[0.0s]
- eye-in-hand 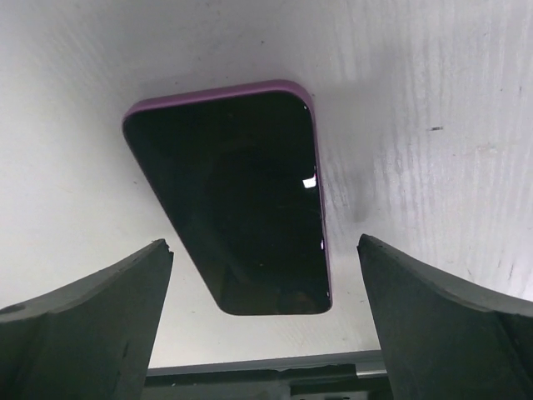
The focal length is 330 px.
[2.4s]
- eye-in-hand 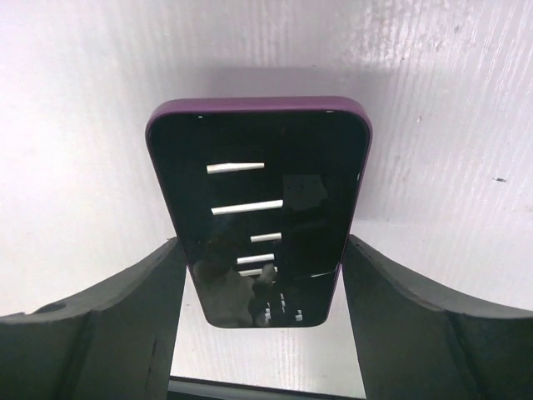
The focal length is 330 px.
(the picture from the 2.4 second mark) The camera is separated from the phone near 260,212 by 12.4 cm.
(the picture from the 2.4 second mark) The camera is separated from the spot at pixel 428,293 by 8.0 cm.
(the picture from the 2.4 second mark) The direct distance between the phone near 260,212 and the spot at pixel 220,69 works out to 6.3 cm.
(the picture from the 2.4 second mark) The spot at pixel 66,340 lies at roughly 6.0 cm from the camera.
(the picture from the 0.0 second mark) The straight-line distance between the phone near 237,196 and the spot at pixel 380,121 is 6.5 cm.
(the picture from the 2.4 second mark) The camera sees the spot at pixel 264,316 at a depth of 17.2 cm.
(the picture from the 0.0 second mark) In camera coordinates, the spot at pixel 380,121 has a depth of 12.1 cm.
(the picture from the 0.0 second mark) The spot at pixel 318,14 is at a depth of 9.9 cm.
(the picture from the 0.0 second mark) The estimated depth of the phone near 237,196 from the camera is 14.1 cm.
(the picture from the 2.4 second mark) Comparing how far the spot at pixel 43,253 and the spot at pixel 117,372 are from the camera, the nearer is the spot at pixel 117,372.
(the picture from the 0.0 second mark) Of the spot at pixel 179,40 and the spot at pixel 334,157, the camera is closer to the spot at pixel 179,40.
